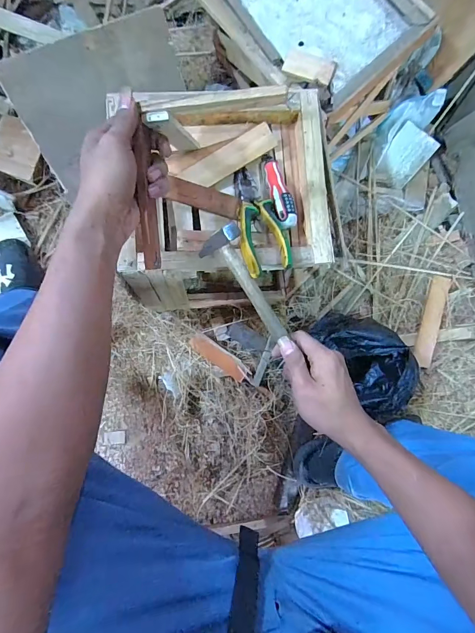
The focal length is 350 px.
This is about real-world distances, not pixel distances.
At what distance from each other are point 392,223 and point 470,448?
486mm

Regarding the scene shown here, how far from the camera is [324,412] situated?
1.190 feet

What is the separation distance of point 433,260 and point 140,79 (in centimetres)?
68.1

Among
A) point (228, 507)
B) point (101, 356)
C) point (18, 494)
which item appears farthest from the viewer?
point (228, 507)

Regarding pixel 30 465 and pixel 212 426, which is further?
pixel 212 426

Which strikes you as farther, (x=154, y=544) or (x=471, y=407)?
(x=471, y=407)

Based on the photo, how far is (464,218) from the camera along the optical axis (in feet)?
2.514

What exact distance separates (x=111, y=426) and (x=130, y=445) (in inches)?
2.15

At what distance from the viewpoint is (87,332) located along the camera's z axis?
11.33 inches

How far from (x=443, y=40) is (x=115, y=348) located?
949 mm

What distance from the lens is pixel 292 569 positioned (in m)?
0.381

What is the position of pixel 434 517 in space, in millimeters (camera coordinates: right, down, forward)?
(177, 181, 312)

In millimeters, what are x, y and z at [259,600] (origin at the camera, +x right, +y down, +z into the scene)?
(21, 282, 342)

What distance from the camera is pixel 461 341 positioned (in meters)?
0.732

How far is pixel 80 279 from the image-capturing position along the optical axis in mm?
293

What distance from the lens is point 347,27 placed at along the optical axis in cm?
53.2

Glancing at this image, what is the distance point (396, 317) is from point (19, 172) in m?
0.855

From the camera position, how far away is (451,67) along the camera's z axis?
0.751 meters

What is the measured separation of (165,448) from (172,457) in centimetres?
2.1

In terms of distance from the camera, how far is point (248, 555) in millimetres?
365

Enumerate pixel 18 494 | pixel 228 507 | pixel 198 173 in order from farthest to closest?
pixel 228 507 → pixel 198 173 → pixel 18 494

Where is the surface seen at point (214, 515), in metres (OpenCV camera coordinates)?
(-0.044, 0.384, 0.667)

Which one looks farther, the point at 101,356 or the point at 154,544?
the point at 154,544
